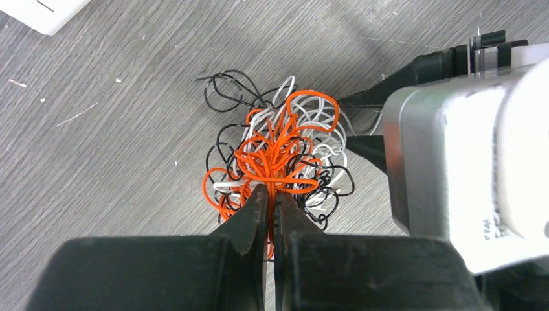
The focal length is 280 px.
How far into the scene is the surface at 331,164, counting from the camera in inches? 9.5 inches.
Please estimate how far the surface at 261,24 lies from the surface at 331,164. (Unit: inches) 4.9 inches.
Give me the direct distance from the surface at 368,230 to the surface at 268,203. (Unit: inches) 7.4 inches.
